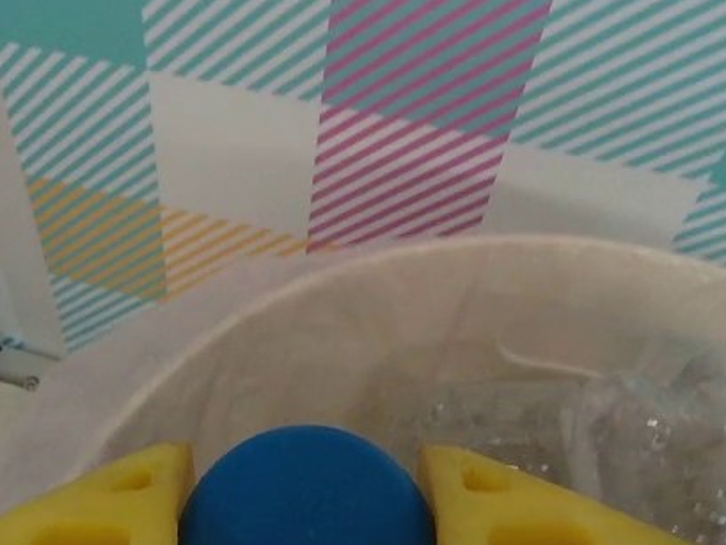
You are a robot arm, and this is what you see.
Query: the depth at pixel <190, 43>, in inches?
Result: Roughly 12.3 in.
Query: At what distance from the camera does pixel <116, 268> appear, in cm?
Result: 43.6 cm.
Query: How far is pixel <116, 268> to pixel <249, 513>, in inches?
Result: They're about 15.3 in apart.
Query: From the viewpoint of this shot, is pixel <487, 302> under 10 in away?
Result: yes
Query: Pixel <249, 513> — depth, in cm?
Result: It's roughly 7.8 cm from the lens.
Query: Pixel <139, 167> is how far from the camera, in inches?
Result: I'd estimate 14.7 in.
